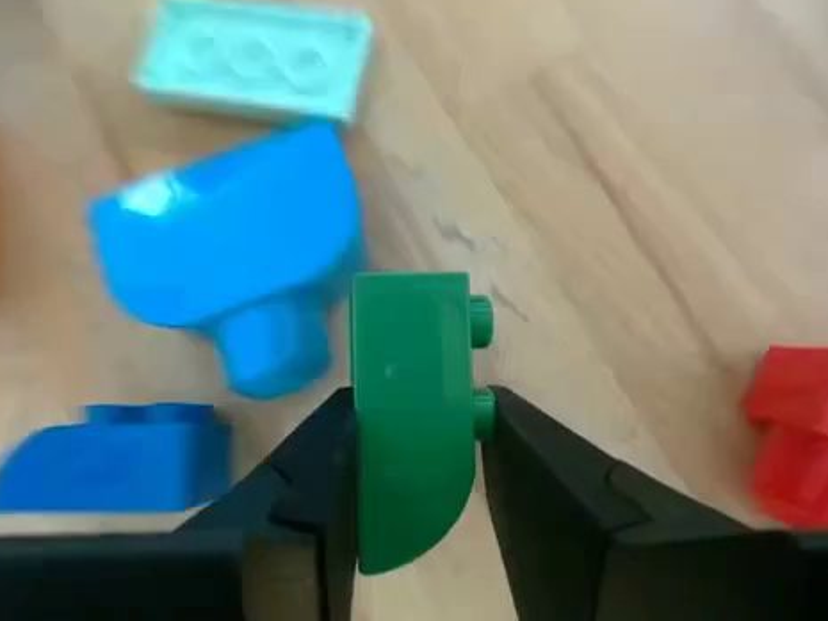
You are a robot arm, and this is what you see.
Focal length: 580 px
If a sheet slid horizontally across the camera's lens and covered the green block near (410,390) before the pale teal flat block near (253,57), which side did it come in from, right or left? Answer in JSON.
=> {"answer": "right"}
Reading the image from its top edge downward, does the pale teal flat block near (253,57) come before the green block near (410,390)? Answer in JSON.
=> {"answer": "yes"}
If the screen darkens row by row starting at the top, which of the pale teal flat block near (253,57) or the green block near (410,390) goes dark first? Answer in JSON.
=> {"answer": "the pale teal flat block"}
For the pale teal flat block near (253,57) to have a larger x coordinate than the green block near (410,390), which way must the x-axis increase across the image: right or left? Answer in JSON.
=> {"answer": "left"}
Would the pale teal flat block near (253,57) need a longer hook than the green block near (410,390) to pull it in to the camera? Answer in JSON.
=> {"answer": "yes"}
